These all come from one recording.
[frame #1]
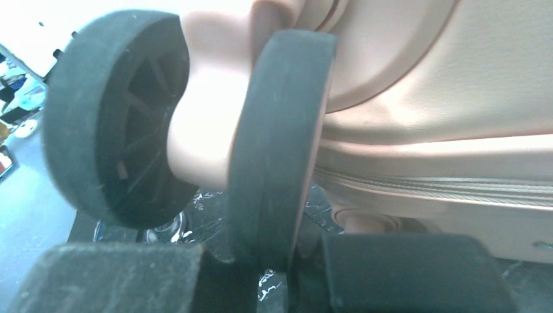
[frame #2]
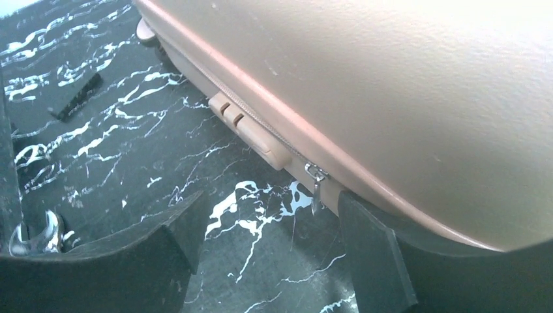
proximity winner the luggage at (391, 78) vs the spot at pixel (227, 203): luggage at (391, 78)
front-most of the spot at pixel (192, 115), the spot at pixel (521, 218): spot at pixel (521, 218)
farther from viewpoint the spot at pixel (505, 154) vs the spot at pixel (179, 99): spot at pixel (179, 99)
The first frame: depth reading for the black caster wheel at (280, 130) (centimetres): 6.2
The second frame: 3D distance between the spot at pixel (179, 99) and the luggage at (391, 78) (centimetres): 29.9
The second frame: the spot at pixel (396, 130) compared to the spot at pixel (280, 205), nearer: spot at pixel (396, 130)
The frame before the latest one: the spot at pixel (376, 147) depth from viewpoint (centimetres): 11.3
